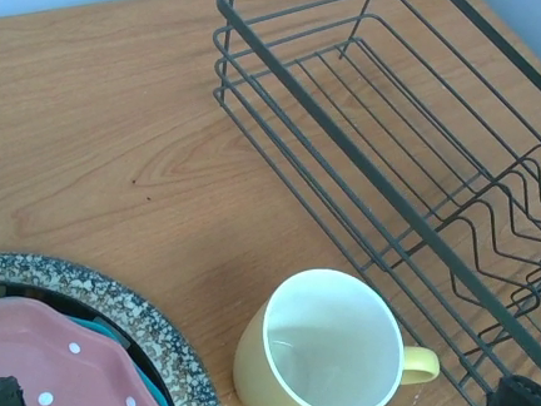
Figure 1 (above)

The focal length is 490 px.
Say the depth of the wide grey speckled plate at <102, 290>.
31.1 centimeters
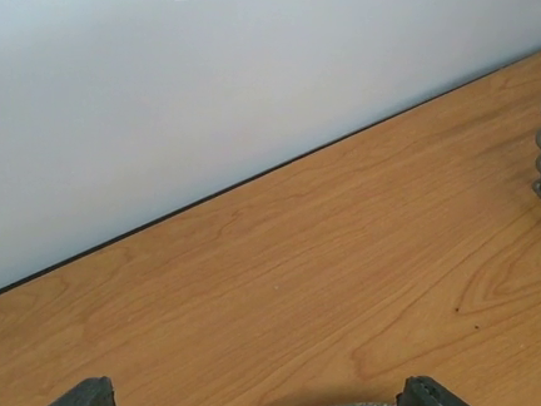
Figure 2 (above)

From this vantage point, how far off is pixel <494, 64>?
54.3 centimeters
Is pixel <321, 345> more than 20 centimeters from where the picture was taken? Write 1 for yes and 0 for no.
1
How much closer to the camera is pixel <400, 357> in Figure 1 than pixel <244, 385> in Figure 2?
9.2 centimeters
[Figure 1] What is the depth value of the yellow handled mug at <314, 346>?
33.4 centimeters
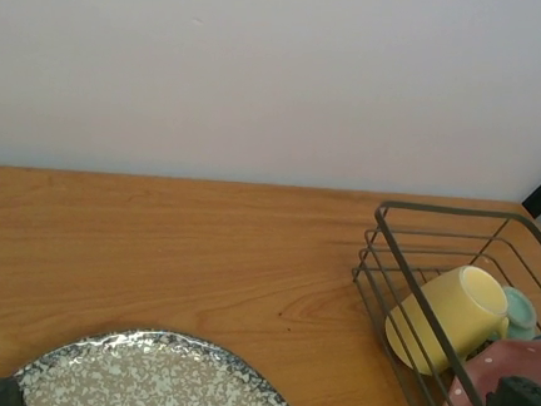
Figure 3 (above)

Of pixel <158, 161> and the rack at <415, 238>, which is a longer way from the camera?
The rack at <415, 238>
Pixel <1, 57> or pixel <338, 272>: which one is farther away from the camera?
Pixel <338, 272>
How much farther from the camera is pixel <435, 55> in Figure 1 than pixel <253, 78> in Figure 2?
21.8 centimeters
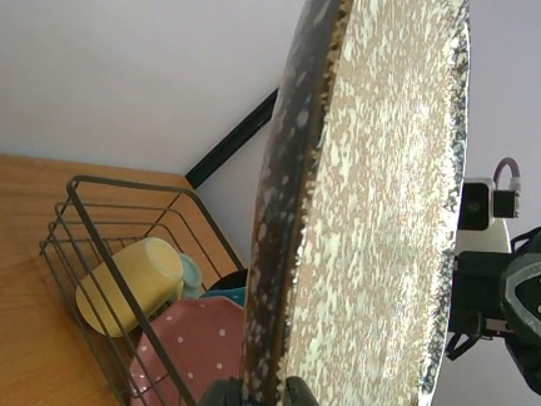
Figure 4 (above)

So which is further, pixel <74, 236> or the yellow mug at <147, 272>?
Pixel <74, 236>
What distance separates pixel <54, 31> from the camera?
53.8 centimeters
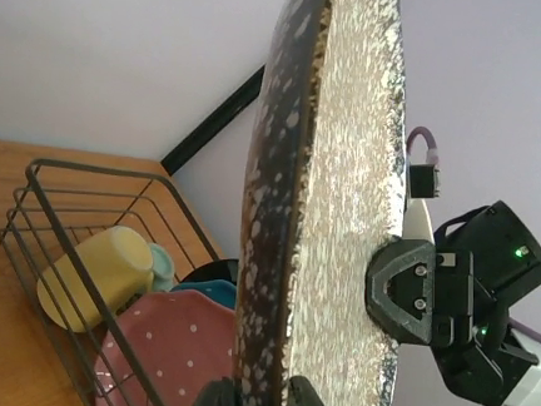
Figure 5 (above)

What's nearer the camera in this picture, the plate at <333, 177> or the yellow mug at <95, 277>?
The plate
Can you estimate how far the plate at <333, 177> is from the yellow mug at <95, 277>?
35.6 centimeters
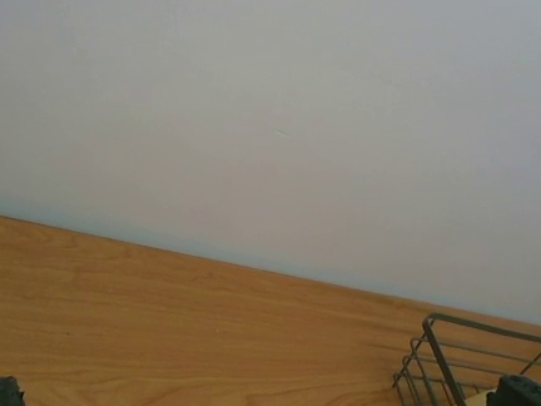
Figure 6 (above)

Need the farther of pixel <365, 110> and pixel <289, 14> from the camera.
Pixel <365, 110>
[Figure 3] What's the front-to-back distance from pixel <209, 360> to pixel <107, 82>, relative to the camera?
6.6 centimeters
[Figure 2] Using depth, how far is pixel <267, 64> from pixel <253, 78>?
1.5 centimeters
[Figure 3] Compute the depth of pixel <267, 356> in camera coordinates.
46.5 centimeters
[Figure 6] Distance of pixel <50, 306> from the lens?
46.0 centimeters
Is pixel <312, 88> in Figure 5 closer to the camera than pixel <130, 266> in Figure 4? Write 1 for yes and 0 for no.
1
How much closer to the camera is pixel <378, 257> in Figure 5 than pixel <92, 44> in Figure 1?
15.3 centimeters
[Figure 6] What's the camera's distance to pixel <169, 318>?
51.8 centimeters
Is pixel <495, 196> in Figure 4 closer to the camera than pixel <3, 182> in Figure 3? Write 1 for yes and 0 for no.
1
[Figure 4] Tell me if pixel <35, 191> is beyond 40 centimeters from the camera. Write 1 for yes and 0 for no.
1
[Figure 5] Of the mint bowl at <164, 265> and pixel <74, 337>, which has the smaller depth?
Pixel <74, 337>
